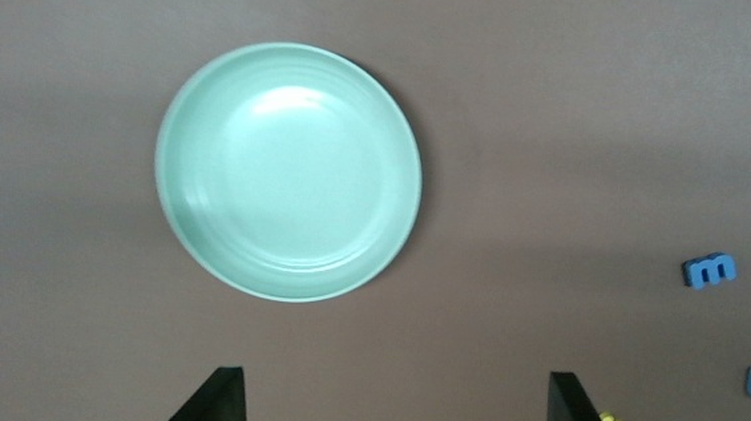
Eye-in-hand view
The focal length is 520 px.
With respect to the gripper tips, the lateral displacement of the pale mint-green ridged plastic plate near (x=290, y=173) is 10.2 cm left.
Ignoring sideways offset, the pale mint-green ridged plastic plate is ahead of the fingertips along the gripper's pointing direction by 25.5 cm.
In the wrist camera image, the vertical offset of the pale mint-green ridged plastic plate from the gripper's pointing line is 6.3 cm up.
